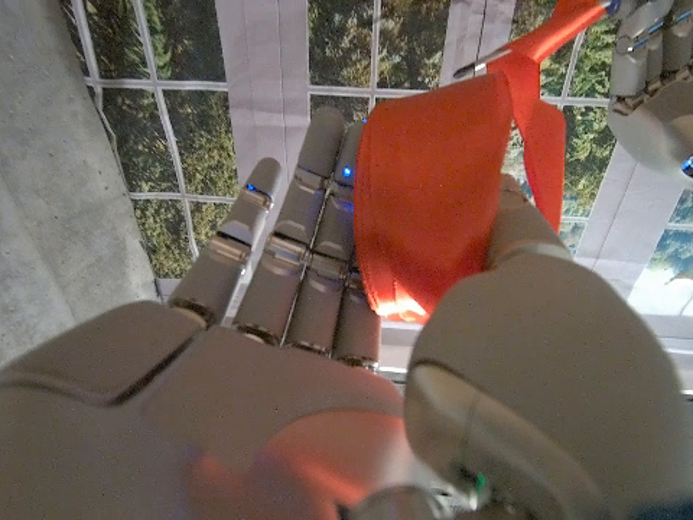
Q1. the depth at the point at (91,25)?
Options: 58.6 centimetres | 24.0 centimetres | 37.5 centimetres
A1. 58.6 centimetres

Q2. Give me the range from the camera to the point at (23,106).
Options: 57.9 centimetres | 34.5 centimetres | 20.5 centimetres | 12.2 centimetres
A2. 57.9 centimetres

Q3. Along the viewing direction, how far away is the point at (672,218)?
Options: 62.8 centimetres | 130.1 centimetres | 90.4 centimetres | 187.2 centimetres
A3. 62.8 centimetres

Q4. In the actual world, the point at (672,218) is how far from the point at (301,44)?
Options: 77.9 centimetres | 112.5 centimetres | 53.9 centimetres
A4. 77.9 centimetres

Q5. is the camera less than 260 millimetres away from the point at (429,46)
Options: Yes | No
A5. No

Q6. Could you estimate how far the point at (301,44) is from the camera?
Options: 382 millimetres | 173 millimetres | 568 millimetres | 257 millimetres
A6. 568 millimetres

